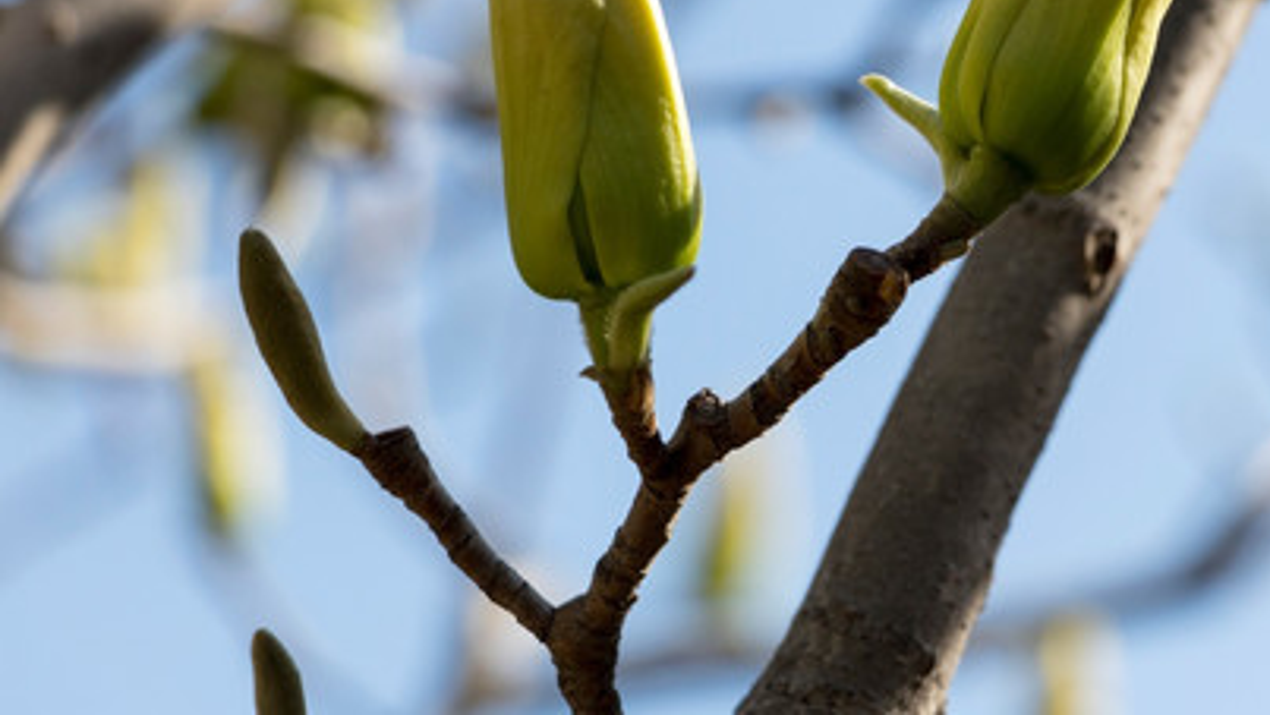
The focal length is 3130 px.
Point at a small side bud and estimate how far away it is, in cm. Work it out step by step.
Position in the image: (291, 341)
Edges: (244, 231), (348, 451)
Apparent size = √((348 - 244)² + (451 - 231)²) = 243 px
True size ≈ 2.6 cm
Distance = focal length × true size / apparent size = 3130 × 2.6 / 243 = 33.5 cm
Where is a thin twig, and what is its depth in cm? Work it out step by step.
Position in the image: (452, 527)
Edges: (370, 436), (546, 634)
Apparent size = √((546 - 370)² + (634 - 436)²) = 265 px
True size ≈ 3.0 cm
Distance = focal length × true size / apparent size = 3130 × 3.0 / 265 = 35.4 cm
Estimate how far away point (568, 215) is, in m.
0.34
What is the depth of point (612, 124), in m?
0.33
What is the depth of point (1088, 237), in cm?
40.1
